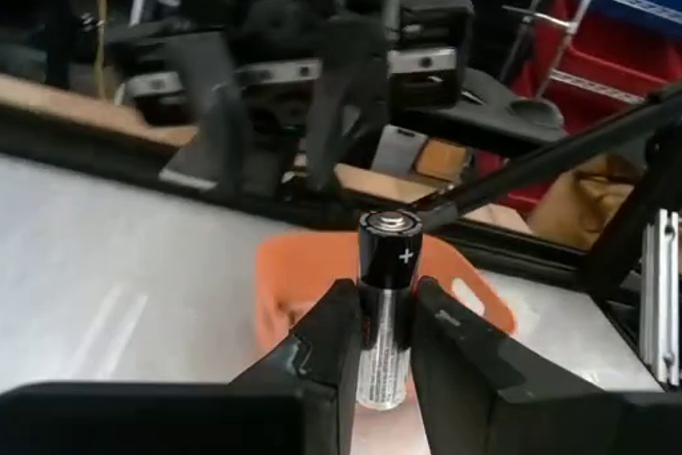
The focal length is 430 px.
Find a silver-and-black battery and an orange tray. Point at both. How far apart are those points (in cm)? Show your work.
Silver-and-black battery: pixel (390, 229), depth ≈ 8.9 cm
Orange tray: pixel (305, 258), depth ≈ 28.4 cm
Difference in the image plane ≈ 3.7 cm
Depth difference = 28.4 - 8.9 = 19.5 cm
Distance = sqrt(difference in the image plane^2 + depth difference^2) = sqrt(3.7^2 + 19.5^2) = 19.8 cm
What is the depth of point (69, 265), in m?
0.28
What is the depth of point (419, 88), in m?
0.23
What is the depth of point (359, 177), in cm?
51.8
